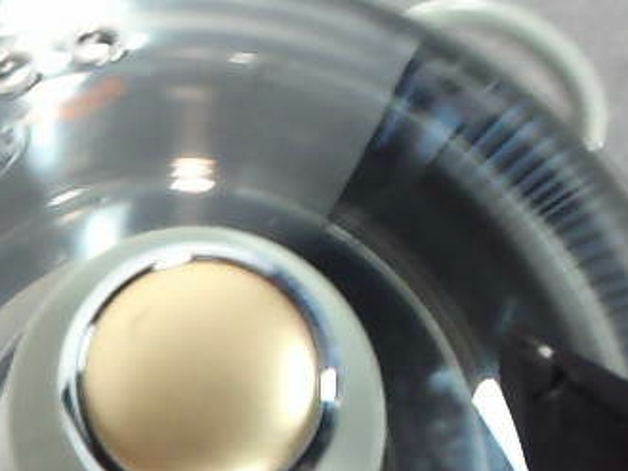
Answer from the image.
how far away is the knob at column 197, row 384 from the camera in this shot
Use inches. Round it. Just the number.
5
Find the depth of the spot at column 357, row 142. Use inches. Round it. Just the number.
10
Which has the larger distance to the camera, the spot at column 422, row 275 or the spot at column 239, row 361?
spot at column 422, row 275
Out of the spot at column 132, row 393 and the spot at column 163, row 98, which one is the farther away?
spot at column 163, row 98
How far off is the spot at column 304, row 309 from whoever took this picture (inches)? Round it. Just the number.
6
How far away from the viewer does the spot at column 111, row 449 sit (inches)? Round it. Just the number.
5
